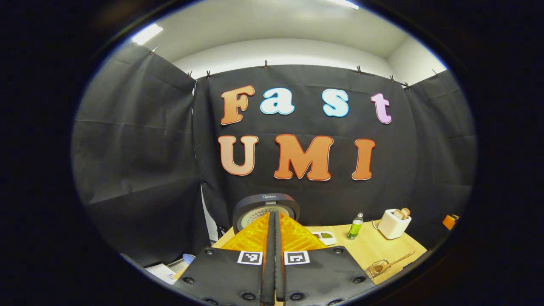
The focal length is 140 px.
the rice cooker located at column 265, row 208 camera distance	15.1 inches.
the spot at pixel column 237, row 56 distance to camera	36.8 inches.
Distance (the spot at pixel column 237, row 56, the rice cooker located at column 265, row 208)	55.7 inches.
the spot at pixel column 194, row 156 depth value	39.5 inches.
